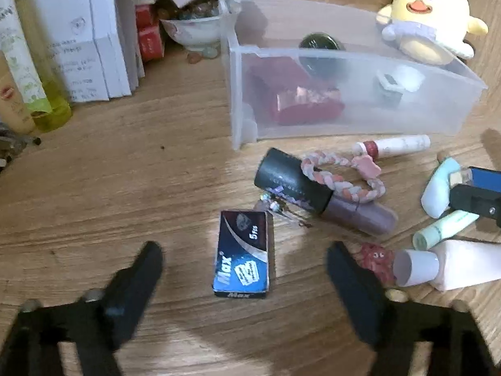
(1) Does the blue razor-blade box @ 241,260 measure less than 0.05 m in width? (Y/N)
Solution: Y
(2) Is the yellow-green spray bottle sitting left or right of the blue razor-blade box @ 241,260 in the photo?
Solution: Left
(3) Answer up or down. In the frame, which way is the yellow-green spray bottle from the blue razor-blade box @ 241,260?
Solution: Up
